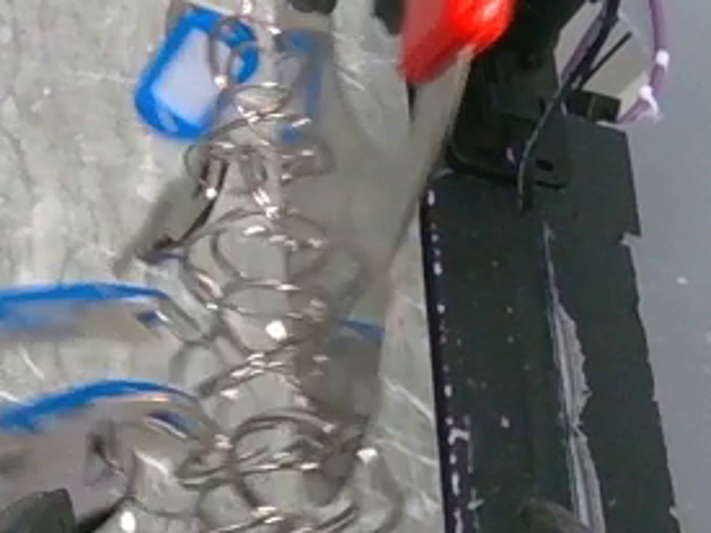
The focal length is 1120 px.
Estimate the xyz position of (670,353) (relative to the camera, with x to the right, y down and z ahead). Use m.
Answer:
(0.157, 0.044, 0.557)

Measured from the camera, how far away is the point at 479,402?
49.7 centimetres

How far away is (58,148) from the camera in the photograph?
47.2 centimetres

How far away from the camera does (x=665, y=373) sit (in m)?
0.549

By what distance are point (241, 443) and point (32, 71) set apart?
185mm

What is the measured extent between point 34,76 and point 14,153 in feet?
0.136

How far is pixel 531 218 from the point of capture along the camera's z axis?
1.841 ft

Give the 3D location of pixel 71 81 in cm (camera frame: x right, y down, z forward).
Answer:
(-12.3, -7.9, 49.0)

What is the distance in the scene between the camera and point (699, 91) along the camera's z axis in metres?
0.665

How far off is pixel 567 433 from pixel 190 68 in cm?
23.9

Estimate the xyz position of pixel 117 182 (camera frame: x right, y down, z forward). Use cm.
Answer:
(-10.0, -3.4, 47.5)

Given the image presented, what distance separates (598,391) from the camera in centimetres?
52.4

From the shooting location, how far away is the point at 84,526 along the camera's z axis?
400 millimetres

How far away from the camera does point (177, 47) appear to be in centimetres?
52.2

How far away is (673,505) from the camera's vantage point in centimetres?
51.2
